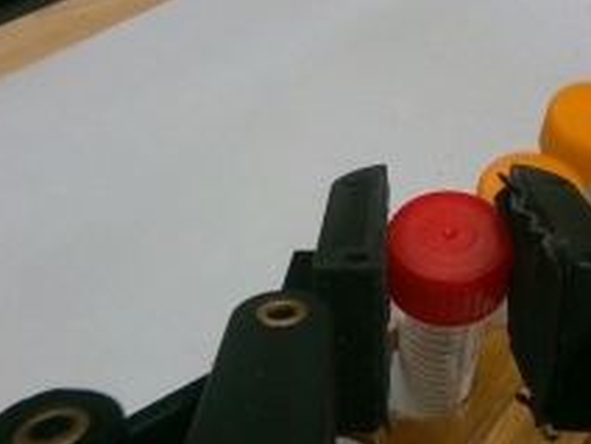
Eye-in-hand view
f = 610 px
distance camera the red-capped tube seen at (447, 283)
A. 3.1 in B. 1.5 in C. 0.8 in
A
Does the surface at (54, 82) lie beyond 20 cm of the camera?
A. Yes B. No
A
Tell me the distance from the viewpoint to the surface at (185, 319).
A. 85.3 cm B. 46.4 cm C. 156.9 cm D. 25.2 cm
D
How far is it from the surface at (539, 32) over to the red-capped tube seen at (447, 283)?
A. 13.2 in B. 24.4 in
A
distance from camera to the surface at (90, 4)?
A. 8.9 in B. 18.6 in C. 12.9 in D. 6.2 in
B
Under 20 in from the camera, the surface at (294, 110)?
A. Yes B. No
A
